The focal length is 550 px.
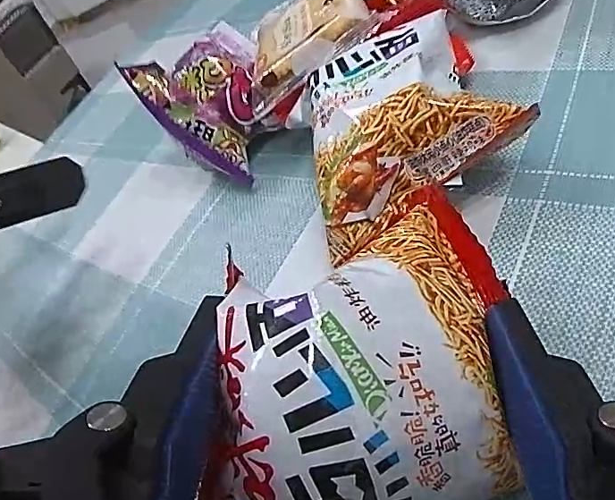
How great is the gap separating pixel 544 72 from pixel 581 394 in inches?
7.72

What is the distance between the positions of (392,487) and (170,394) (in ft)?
0.145

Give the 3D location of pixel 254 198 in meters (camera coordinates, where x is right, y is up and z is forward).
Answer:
(-0.027, 0.026, 0.274)

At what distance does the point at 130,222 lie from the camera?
1.059 ft

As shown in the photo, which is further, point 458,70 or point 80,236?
point 80,236

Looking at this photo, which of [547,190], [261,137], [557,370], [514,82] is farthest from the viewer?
[261,137]

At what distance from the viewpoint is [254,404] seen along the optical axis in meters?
0.100

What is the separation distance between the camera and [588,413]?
77mm

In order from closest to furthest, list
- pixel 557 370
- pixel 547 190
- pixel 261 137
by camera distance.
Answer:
pixel 557 370
pixel 547 190
pixel 261 137

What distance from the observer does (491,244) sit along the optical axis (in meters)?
0.191

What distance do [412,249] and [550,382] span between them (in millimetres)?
46

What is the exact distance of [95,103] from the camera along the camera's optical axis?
1.630ft

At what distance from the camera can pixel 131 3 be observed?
297.7cm

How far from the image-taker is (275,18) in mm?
287

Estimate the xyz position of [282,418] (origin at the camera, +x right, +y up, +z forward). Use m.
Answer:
(-0.005, -0.031, 0.098)

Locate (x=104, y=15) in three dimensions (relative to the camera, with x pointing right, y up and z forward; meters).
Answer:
(-1.341, 1.449, 3.130)

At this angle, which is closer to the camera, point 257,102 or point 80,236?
point 257,102

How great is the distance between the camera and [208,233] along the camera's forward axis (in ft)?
0.910

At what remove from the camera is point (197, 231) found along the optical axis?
11.10 inches

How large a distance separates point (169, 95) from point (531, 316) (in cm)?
20.8

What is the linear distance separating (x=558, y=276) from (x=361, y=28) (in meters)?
0.138

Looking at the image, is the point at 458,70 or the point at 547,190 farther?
the point at 458,70
